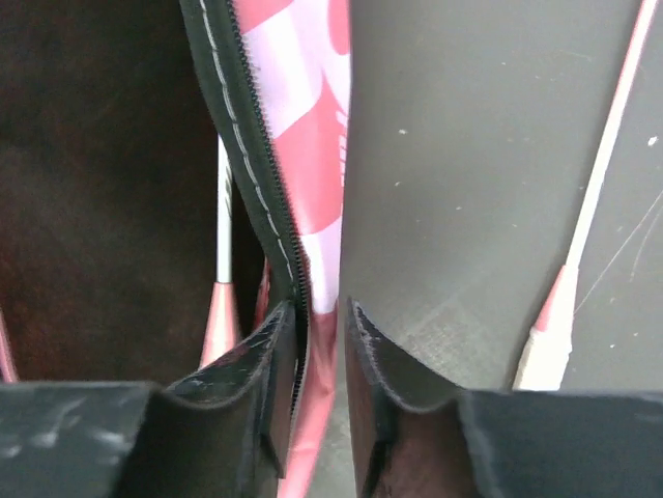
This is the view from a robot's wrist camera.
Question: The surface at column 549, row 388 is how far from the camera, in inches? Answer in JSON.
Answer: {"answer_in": 10.3}

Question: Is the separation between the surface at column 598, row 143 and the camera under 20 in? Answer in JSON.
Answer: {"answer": true}

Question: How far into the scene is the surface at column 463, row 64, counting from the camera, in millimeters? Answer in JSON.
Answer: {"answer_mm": 266}

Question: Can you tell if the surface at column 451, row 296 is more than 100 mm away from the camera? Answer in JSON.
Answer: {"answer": true}

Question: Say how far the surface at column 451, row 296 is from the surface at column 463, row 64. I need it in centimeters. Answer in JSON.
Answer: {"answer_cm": 15.4}

